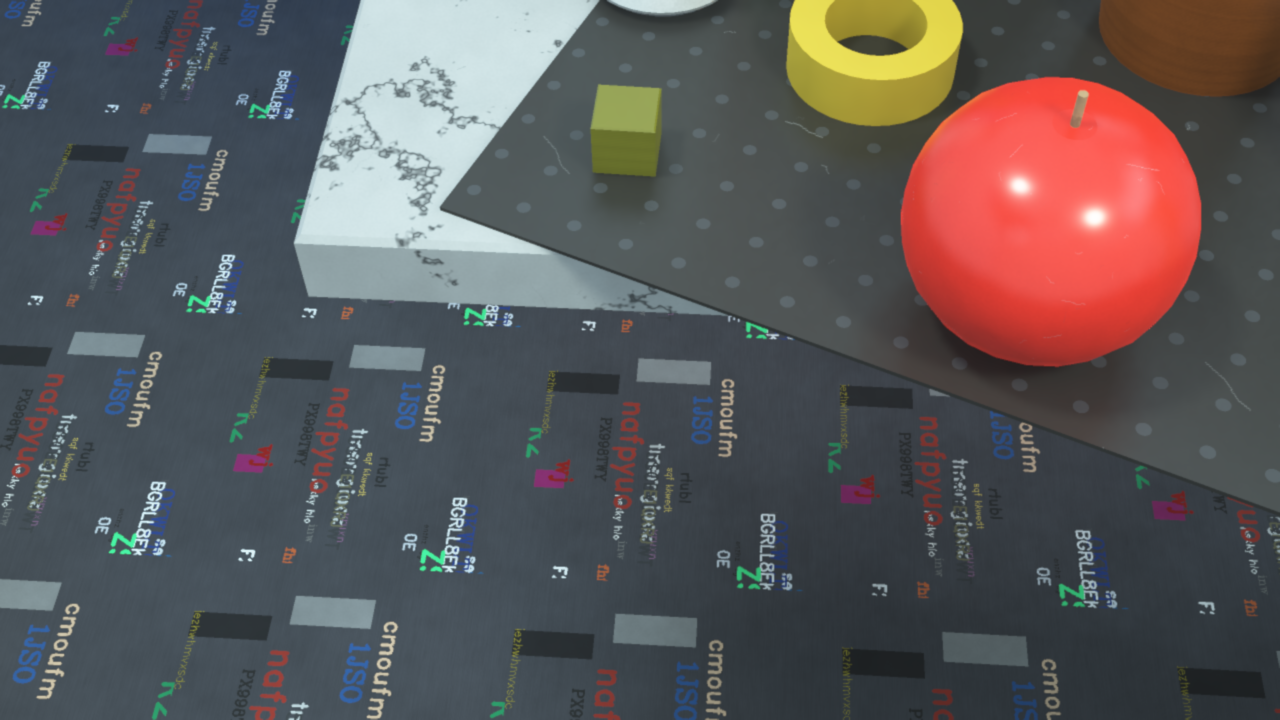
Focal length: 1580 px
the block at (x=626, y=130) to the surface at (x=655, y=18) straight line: 3 inches.
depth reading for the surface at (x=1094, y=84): 16 inches.
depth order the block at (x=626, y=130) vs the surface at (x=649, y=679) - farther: The surface at (x=649, y=679).
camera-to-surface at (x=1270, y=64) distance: 19 inches.
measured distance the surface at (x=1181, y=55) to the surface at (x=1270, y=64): 1 inch.
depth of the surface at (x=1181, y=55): 19 inches.
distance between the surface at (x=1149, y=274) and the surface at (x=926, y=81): 5 inches.
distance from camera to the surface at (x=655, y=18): 21 inches.
